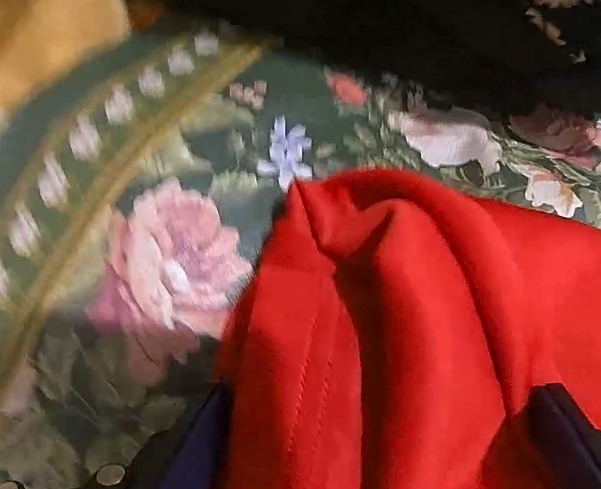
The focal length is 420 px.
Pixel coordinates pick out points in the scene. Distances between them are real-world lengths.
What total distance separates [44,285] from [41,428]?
0.04m

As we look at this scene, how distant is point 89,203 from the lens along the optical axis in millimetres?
119

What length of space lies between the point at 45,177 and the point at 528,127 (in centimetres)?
21.3

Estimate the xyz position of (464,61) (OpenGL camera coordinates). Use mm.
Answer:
(70, 84, -165)

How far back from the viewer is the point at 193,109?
142mm

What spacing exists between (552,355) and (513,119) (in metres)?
0.14

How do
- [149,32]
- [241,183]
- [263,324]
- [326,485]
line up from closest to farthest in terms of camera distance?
[326,485], [263,324], [241,183], [149,32]

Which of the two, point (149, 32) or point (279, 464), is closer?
point (279, 464)

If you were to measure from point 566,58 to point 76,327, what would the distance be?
213mm

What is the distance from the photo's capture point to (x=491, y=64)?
163mm

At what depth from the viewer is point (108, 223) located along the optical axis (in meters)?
0.12

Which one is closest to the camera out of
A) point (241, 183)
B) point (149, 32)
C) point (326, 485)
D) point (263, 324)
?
point (326, 485)

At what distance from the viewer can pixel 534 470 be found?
0.08 metres

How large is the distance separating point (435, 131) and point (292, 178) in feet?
0.27

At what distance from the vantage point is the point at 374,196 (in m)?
0.12

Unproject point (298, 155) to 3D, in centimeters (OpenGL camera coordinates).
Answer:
(-0.1, 3.1, -14.3)

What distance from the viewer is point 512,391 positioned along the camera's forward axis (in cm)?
8.9

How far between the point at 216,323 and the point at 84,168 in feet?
0.22

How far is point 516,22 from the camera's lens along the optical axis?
0.14 meters

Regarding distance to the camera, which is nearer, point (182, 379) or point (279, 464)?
point (279, 464)

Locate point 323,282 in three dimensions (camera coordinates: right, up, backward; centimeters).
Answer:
(0.6, -1.0, -11.0)

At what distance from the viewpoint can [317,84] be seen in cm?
16.5
